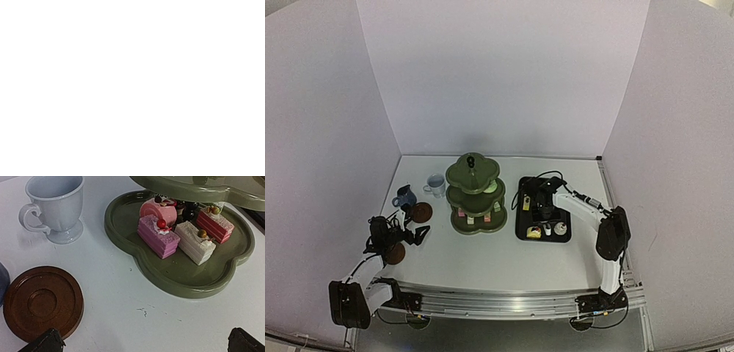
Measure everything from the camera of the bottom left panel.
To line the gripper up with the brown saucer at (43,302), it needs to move 13 cm left.
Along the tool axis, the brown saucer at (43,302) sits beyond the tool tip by 10 cm.
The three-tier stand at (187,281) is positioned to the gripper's right.
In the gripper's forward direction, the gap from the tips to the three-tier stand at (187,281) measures 16 cm.
